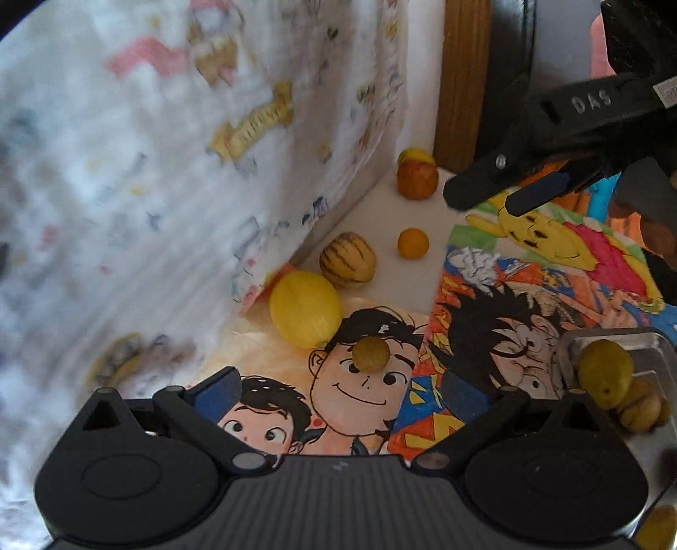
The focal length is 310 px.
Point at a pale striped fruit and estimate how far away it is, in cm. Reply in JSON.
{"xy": [346, 260], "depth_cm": 27.2}
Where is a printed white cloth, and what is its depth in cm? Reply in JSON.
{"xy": [177, 144], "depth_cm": 10.7}
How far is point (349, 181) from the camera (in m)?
0.299
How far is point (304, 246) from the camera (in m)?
0.317
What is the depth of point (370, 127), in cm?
30.1
